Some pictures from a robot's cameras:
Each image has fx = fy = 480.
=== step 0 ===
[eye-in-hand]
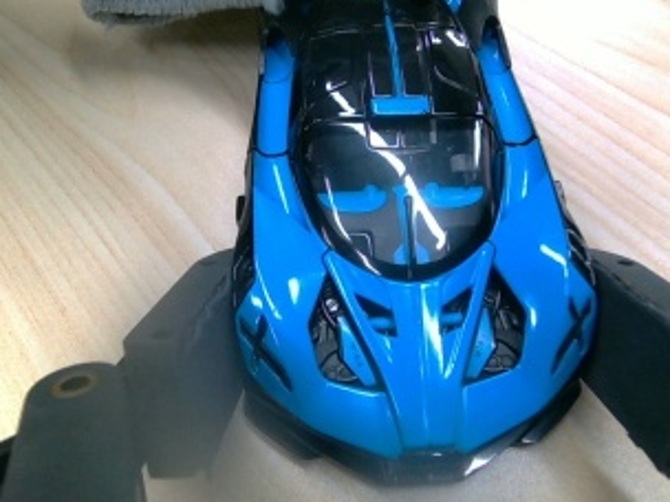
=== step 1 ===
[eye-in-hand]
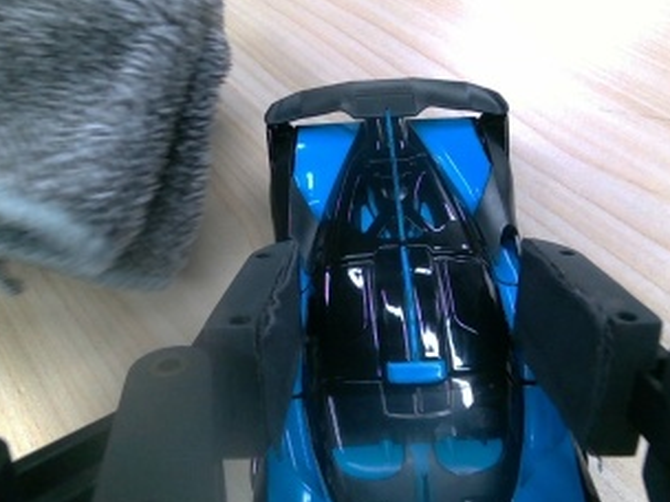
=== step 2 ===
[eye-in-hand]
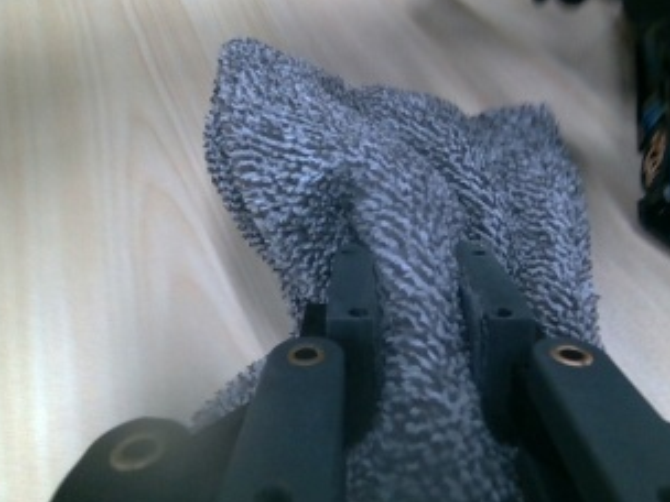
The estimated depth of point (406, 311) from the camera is 8.0 cm.
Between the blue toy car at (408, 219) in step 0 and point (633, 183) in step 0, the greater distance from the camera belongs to point (633, 183) in step 0.
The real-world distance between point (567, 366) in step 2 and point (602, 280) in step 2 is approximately 8.4 cm.
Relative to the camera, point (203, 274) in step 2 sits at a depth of 15.9 cm.
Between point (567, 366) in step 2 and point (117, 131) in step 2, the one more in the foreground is point (567, 366) in step 2.
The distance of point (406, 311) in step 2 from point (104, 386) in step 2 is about 10.7 cm.
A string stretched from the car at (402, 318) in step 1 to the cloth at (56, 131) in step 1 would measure 7.8 cm.
